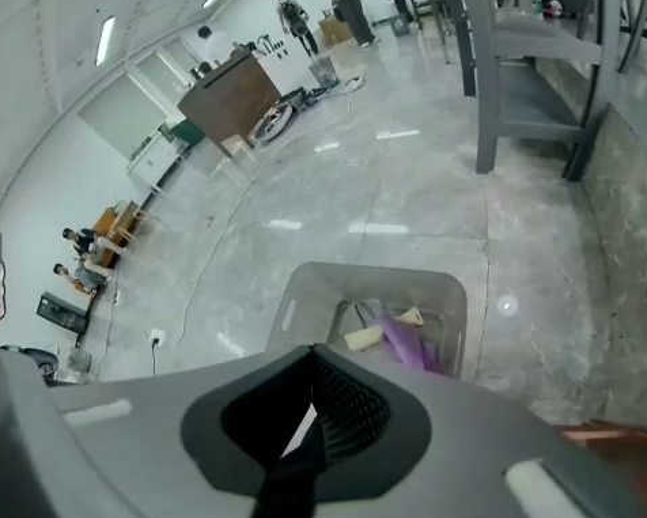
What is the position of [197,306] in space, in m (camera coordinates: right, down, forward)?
(-0.676, 0.267, 0.994)

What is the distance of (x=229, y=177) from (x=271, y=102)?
95.9cm

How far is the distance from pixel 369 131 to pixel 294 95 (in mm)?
1072

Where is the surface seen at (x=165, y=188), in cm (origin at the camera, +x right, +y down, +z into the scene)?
(-314.5, -136.8, 329.1)

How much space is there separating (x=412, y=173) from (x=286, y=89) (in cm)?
276.5

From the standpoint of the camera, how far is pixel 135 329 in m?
1.253

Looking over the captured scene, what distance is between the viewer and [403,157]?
0.816 metres

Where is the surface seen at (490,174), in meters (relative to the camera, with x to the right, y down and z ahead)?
(0.602, -0.291, 0.589)

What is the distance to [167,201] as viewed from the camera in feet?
8.344

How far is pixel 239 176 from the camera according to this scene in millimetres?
1531

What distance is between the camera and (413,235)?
641mm

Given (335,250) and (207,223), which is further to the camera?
(207,223)

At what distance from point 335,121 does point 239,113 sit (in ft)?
3.136

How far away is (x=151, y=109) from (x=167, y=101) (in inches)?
18.10

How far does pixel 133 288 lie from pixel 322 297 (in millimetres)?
2248

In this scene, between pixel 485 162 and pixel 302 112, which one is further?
pixel 302 112

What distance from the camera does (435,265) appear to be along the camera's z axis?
1.868 ft

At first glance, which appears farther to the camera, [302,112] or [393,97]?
[302,112]

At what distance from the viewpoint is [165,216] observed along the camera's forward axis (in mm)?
2198

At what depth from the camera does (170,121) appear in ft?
11.883

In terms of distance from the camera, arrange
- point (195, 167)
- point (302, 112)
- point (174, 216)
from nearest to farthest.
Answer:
point (302, 112) < point (174, 216) < point (195, 167)

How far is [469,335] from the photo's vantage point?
17.75 inches

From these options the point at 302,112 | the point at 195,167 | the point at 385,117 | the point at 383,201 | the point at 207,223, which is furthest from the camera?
the point at 195,167
